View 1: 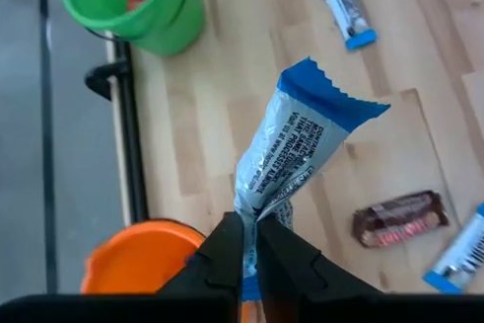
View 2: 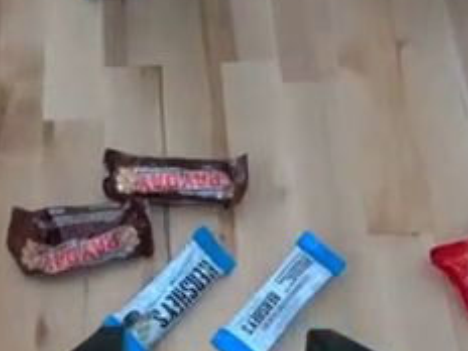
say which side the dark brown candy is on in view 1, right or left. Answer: Right.
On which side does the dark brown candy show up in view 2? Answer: Left.
